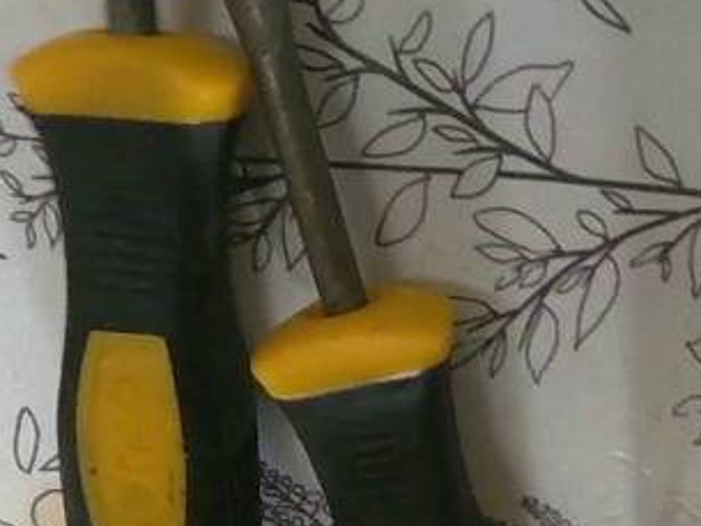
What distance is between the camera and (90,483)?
0.081m

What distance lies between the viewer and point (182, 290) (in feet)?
0.251

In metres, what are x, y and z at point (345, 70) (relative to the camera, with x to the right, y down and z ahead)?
(0.000, -0.016, 0.077)

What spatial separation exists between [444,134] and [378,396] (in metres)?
0.023

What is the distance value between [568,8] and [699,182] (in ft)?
0.060

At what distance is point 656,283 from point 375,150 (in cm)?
2.7

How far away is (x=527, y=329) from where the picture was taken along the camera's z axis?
0.264 feet

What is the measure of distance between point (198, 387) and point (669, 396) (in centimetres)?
4.2

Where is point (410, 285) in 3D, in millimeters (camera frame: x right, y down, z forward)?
(6, 2, 81)

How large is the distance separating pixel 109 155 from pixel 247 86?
1.2cm

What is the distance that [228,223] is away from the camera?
8.3 centimetres

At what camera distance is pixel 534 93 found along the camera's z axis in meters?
0.074

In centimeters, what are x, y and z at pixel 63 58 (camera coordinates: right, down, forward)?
(-2.1, -1.5, 7.3)

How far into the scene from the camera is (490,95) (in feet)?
0.245

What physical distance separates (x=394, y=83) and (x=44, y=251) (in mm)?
36

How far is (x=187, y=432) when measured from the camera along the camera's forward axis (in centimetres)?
7.7

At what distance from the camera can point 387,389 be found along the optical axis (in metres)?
0.076

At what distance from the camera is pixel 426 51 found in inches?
2.95
